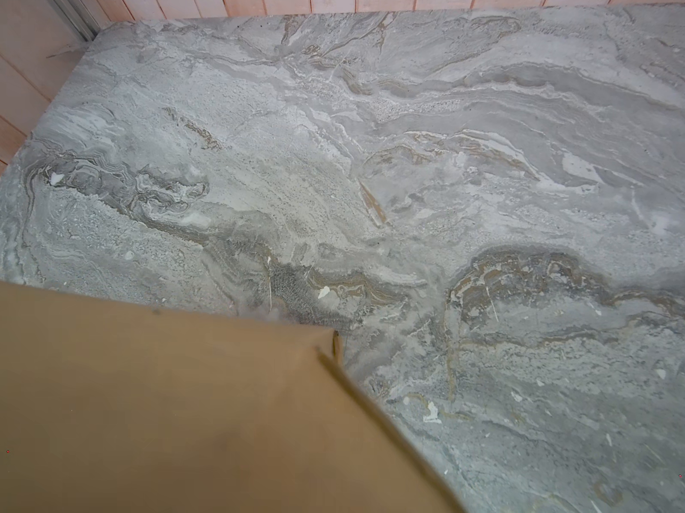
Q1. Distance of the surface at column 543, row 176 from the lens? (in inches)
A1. 11.5

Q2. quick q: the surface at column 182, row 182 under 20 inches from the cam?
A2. yes

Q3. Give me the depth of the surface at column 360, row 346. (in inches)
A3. 9.6

